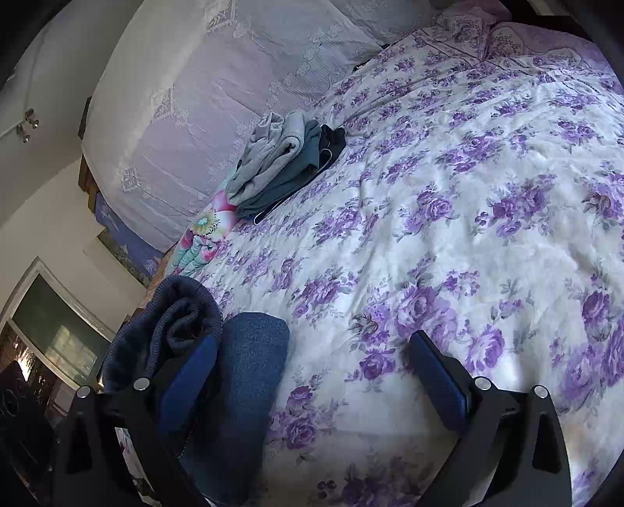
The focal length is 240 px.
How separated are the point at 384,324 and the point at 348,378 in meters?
0.04

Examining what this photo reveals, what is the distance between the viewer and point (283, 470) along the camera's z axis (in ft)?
0.32

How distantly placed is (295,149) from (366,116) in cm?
21.7

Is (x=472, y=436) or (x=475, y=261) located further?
(x=475, y=261)

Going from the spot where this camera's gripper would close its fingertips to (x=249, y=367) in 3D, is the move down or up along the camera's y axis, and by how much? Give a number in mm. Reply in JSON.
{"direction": "down", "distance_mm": 26}

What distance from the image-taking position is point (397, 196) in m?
0.21

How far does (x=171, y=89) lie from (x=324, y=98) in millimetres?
634

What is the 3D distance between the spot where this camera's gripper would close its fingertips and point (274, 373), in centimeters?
4.5

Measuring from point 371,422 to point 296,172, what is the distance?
44.2cm

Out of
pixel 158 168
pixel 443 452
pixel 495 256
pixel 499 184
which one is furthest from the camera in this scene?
pixel 158 168

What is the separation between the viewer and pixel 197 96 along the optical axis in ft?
2.17

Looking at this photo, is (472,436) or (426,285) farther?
(426,285)

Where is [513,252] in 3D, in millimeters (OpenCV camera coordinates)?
(103, -7, 91)

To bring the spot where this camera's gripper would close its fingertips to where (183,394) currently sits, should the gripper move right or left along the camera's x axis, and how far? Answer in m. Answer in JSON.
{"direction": "left", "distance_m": 0.048}

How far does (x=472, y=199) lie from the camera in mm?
135

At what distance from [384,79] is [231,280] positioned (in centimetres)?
59.6

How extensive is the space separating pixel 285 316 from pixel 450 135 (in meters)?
0.26

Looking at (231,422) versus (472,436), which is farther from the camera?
(231,422)

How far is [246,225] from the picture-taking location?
1.947 feet

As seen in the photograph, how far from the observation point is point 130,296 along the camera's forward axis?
152.5 cm

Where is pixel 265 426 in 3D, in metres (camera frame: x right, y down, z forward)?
(-0.030, 0.098, 0.122)

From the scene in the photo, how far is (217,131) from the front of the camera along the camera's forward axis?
76.3 centimetres

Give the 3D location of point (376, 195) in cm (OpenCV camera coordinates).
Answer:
(6.6, -7.4, 23.9)

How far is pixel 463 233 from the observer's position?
0.415ft

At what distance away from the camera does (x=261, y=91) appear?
2.091ft

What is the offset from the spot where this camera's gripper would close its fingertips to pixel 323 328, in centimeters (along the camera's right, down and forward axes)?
(0.6, 0.7, 3.3)

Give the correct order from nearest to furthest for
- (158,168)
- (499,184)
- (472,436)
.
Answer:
(472,436), (499,184), (158,168)
